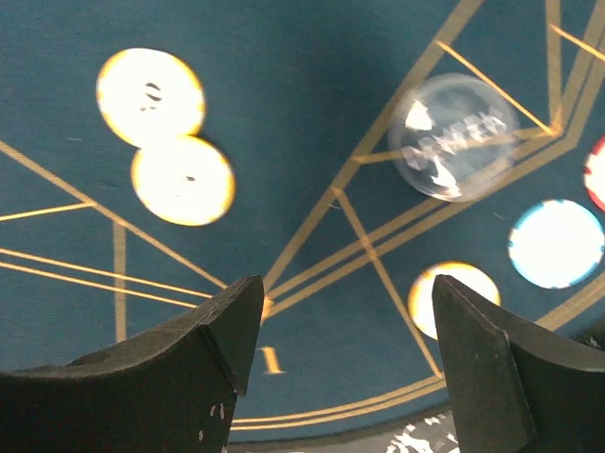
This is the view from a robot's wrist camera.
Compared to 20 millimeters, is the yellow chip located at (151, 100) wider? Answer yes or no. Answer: yes
